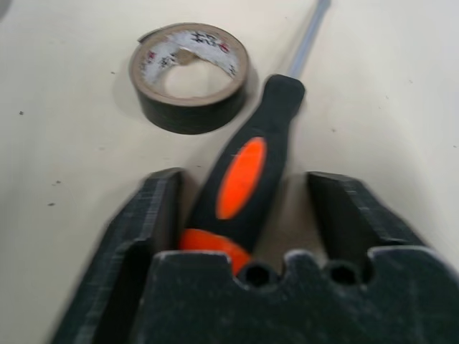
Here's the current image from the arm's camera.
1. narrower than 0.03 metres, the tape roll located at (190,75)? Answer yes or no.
no
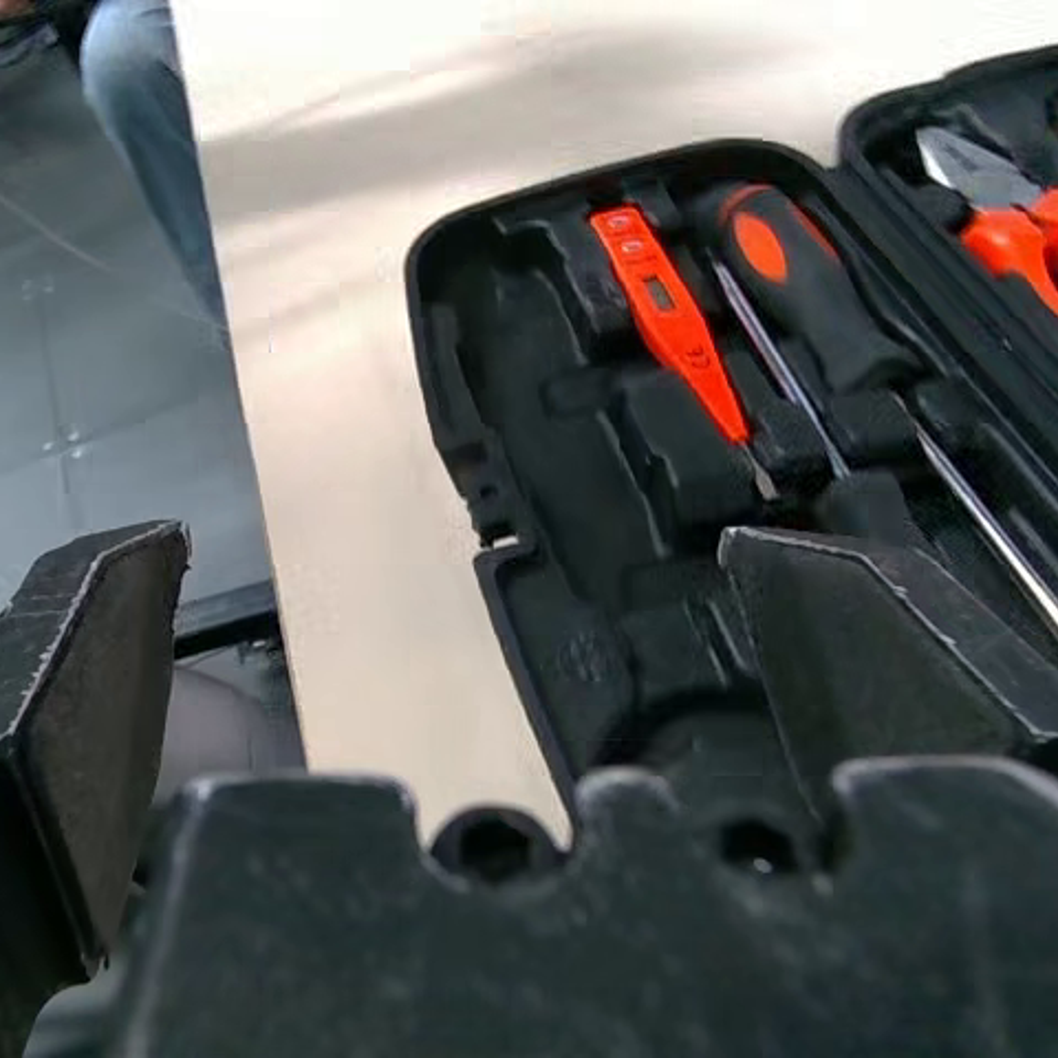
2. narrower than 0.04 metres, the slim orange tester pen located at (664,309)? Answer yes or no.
yes
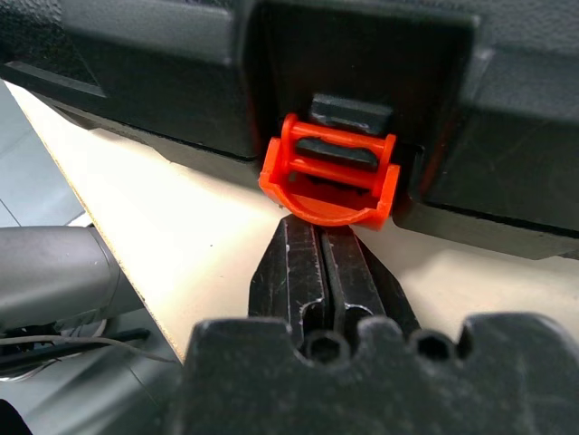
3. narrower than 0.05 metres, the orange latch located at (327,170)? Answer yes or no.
yes
